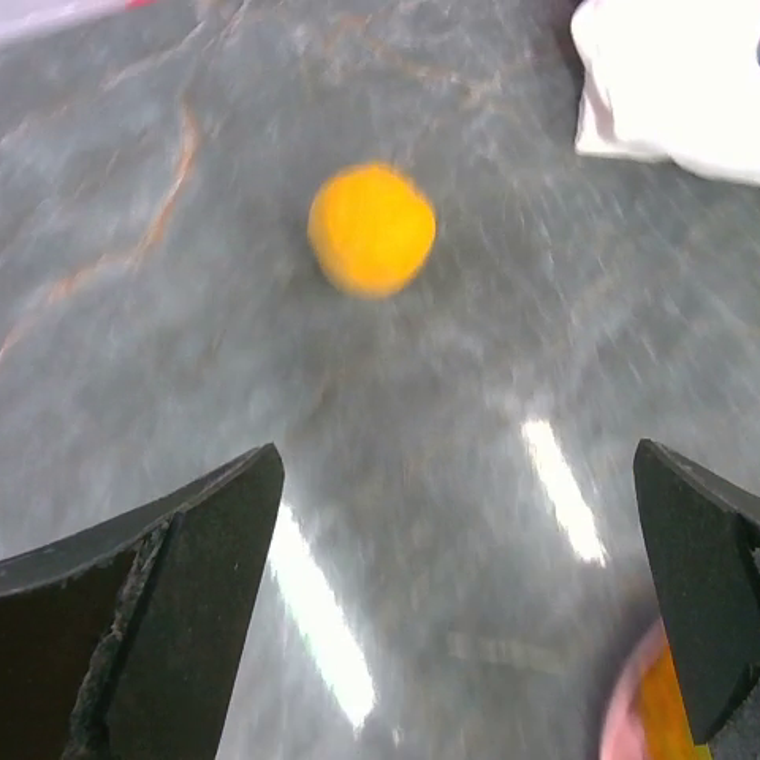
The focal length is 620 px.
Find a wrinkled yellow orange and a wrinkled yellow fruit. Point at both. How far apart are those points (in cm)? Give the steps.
Wrinkled yellow orange: pixel (661, 700), depth ≈ 30.0 cm
Wrinkled yellow fruit: pixel (371, 228), depth ≈ 28.0 cm
Gap across the image ≈ 26.3 cm
Depth gap = 30.0 - 28.0 = 2.0 cm
Total distance = √(gap across the image² + depth gap²) = √(26.3² + 2.0²) = 26.4 cm
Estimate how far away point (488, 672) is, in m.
0.342
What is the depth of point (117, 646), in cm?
7.9
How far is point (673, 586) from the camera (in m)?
0.123
